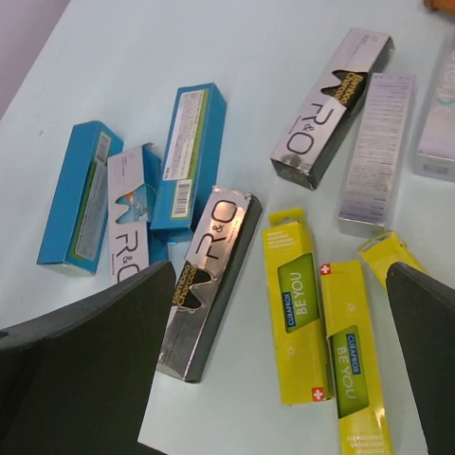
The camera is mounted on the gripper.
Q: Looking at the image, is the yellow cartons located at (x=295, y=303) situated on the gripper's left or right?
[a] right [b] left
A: [a]
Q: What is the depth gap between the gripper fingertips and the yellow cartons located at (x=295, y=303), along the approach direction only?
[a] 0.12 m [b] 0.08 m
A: [b]
